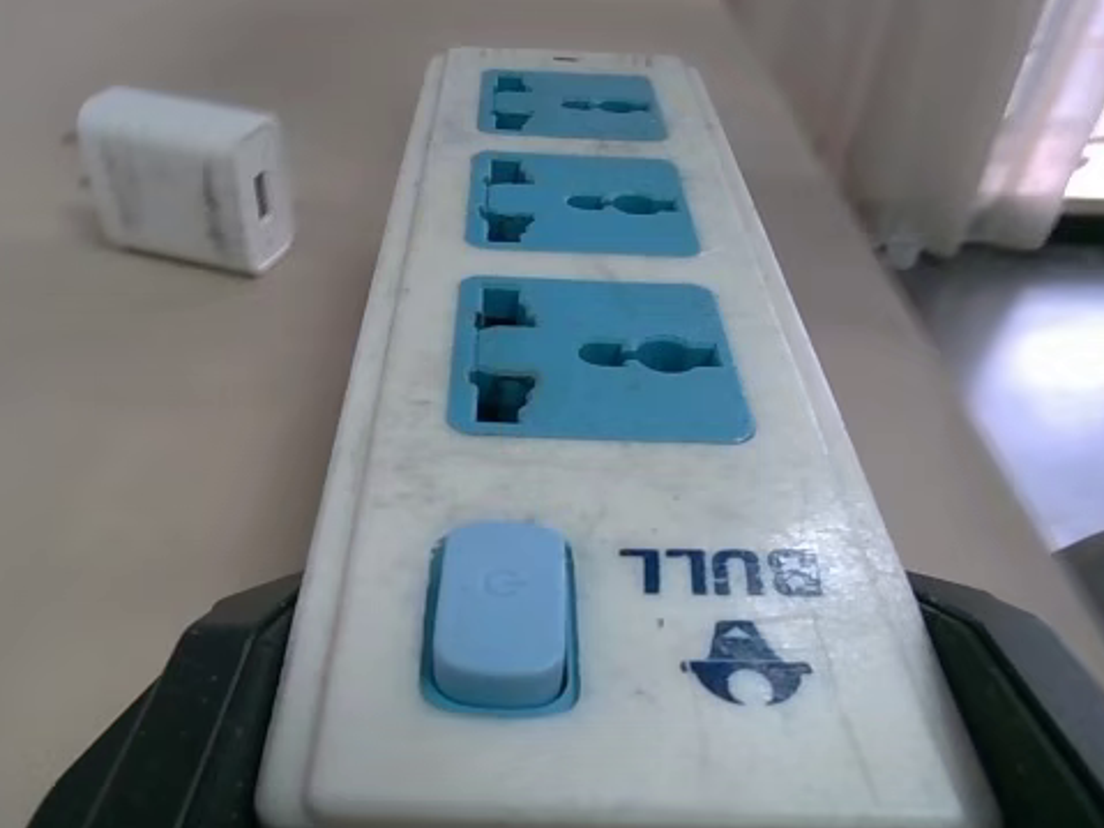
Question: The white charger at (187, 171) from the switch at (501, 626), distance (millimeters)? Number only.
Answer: 148

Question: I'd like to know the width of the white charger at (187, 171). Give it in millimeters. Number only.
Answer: 43

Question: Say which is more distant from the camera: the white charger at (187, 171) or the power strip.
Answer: white charger

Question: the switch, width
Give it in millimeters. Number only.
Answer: 11

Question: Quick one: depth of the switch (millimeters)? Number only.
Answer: 74

